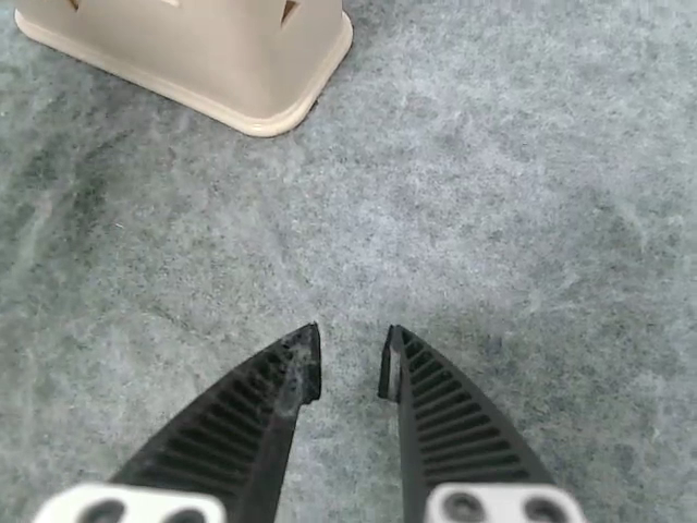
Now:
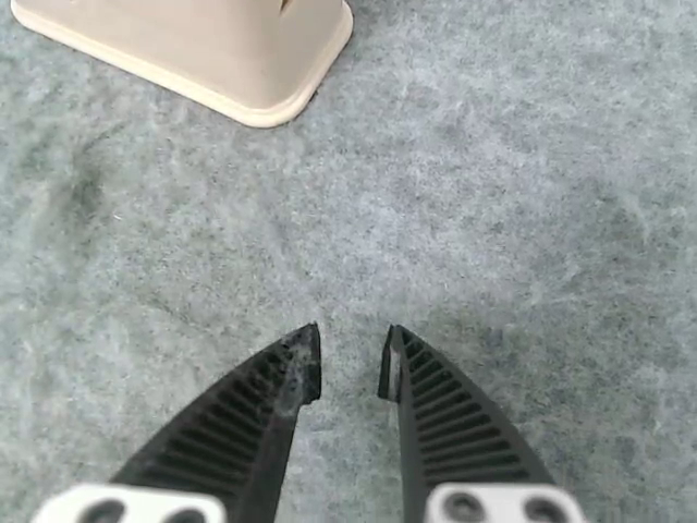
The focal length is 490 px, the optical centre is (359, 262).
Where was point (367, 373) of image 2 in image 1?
[367, 380]
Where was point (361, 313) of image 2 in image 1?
[360, 321]
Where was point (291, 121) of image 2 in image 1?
[291, 130]
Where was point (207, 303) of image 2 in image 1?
[208, 311]
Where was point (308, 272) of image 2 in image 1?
[308, 280]
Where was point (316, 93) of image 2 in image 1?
[316, 102]
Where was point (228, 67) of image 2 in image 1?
[229, 77]
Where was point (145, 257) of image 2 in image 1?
[146, 265]
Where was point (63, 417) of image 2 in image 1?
[64, 424]
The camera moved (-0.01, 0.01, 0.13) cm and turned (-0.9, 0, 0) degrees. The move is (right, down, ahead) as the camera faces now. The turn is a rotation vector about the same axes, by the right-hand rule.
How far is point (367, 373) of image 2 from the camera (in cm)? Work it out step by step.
In image 1: (367, 380)
Lens distortion: small
With the camera's turn undone = (367, 380) rotated by (0.9, 0, 0) degrees = (367, 372)
Shift in y = 372 − 373 = -1 px, too small to triangulate
Estimated depth ≈ 16.0 cm
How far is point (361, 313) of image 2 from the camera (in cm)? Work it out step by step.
In image 1: (360, 321)
Lens distortion: small
With the camera's turn undone = (360, 321) rotated by (0.9, 0, 0) degrees = (360, 313)
Shift in x = 360 − 361 = -1 px, too small to triangulate
Estimated depth ≈ 16.7 cm
